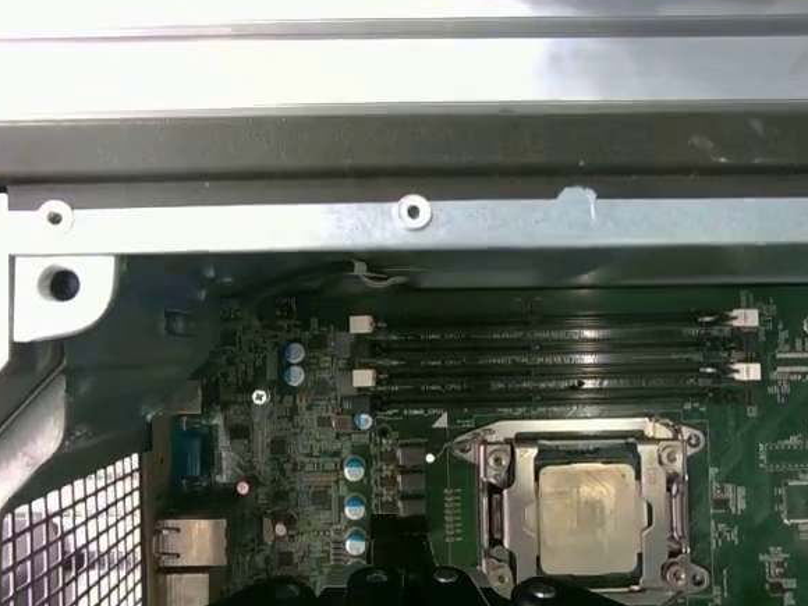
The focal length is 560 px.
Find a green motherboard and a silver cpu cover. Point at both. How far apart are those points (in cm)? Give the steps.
Green motherboard: at (311, 426), depth ≈ 22.3 cm
Silver cpu cover: at (583, 496), depth ≈ 21.5 cm
Difference across the image ≈ 11.0 cm
Depth difference = 22.3 - 21.5 = 0.8 cm
Distance = √(difference across the image² + depth difference²) = √(11.0² + 0.8²) = 11.0 cm
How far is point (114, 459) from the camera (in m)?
0.167
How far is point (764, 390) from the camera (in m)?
0.225
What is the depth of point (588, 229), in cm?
7.7
